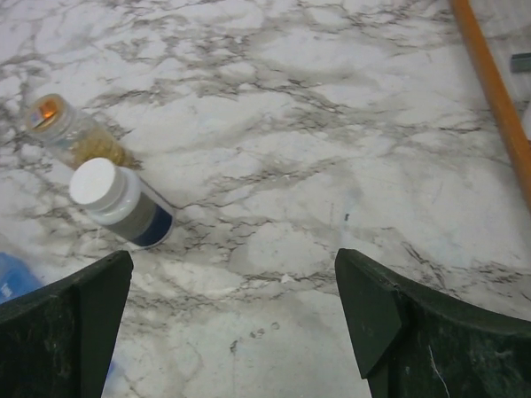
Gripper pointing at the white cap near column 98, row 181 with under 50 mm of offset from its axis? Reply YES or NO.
NO.
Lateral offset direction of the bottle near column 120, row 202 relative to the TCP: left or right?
Left.
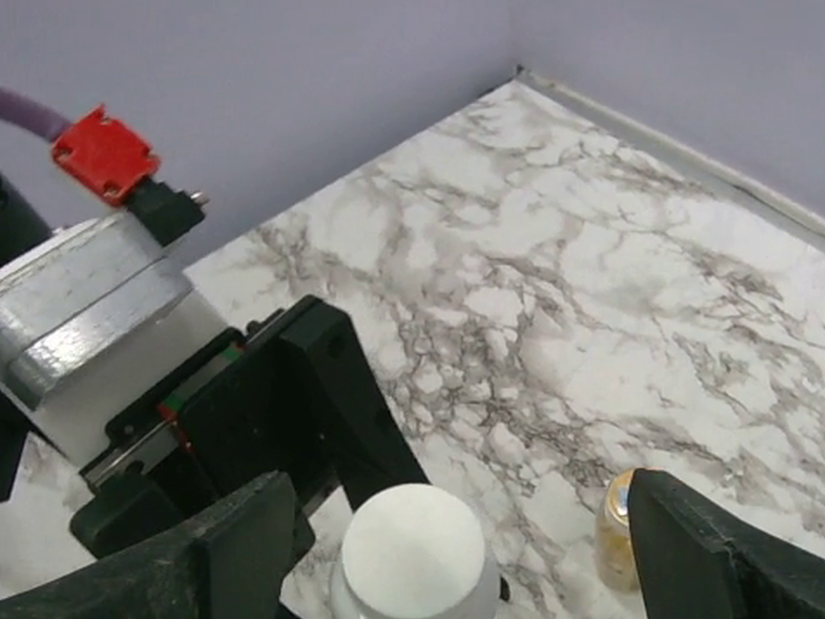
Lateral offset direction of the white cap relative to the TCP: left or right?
Left.
